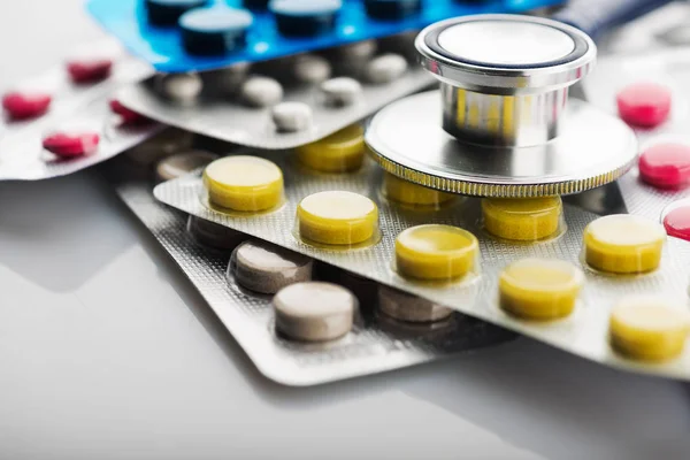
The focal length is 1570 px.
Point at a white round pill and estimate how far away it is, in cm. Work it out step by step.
Location: (314, 311)
Edges: (275, 311), (357, 309)
Span in pixels = √((357 − 275)² + (311 − 309)²) = 82 px
Physical span ≈ 1.0 cm
Distance = focal length × physical span ÷ span in pixels = 1570 × 1.0 ÷ 82 = 19.1 cm
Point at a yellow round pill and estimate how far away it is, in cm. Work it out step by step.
Location: (435, 252)
Edges: (396, 253), (478, 250)
Span in pixels = √((478 − 396)² + (253 − 250)²) = 82 px
Physical span ≈ 1.0 cm
Distance = focal length × physical span ÷ span in pixels = 1570 × 1.0 ÷ 82 = 19.1 cm
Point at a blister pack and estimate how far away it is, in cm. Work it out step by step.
Location: (257, 307)
Edges: (101, 169), (501, 342)
Span in pixels = √((501 − 101)² + (342 − 169)²) = 436 px
Physical span ≈ 5.5 cm
Distance = focal length × physical span ÷ span in pixels = 1570 × 5.5 ÷ 436 = 19.8 cm
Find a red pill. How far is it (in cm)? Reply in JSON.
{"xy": [71, 144], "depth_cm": 23.2}
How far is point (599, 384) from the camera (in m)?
0.191
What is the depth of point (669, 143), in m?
0.228
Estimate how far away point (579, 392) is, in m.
0.190
